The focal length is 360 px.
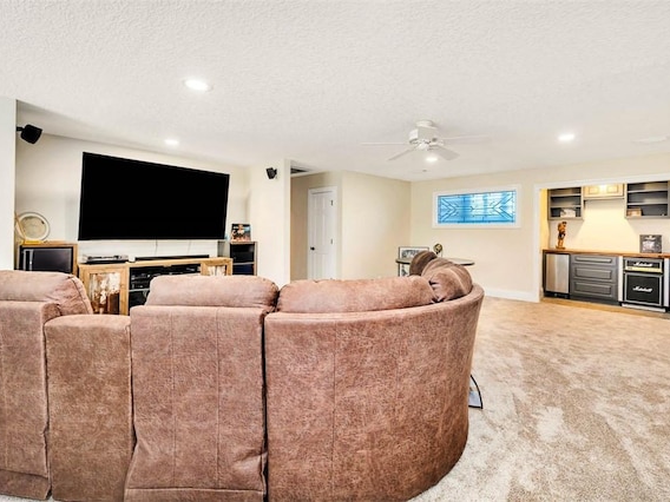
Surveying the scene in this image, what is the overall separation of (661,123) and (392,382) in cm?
402

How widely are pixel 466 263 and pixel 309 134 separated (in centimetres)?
235

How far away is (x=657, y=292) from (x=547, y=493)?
525 centimetres

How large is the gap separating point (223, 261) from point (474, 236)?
175 inches

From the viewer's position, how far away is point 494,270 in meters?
6.28

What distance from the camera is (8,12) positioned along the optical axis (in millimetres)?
1881

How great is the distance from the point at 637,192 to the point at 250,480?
22.3 ft

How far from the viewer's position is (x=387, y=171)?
6.35 meters

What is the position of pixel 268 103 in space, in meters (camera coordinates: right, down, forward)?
(-0.57, -1.27, 3.08)

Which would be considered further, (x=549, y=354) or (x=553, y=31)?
(x=549, y=354)

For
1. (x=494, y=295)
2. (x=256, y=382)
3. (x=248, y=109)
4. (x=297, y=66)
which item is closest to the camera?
(x=256, y=382)

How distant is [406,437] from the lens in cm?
141

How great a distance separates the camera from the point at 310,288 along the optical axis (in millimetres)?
1428

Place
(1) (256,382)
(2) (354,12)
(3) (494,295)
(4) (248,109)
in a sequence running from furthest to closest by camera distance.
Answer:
(3) (494,295) > (4) (248,109) > (2) (354,12) > (1) (256,382)

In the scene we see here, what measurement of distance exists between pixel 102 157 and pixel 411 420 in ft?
14.4

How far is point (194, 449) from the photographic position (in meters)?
1.38

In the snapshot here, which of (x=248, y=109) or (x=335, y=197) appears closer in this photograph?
(x=248, y=109)

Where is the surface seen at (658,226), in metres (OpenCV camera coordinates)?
(5.04, -0.38, 5.38)

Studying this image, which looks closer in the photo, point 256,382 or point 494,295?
point 256,382

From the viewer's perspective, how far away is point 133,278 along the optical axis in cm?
444

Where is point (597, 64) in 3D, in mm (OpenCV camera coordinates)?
(1697, -1207, 2249)

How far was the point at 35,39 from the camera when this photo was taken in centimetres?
214

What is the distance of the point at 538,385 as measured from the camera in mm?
2548
